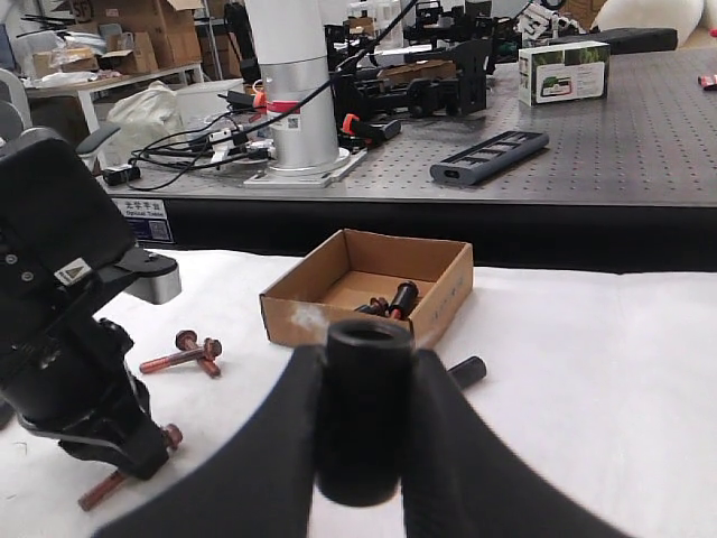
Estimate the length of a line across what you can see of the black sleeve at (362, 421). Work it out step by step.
Physical size ≈ 3.8 cm
Opposite edges: (354, 507), (373, 316)
Size in pixels = √((373 − 354)² + (507 − 316)²) = 192 px
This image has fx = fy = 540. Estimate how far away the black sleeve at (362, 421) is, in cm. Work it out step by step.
Depth = focal length × physical size ÷ size in pixels = 540 × 3.8 ÷ 192 = 10.7 cm
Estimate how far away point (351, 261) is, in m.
0.61
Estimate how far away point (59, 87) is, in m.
3.27
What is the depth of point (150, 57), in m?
3.70
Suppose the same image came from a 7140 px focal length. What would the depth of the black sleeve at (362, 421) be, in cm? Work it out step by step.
Depth = focal length × physical size ÷ size in pixels = 7140 × 3.8 ÷ 192 = 141.3 cm
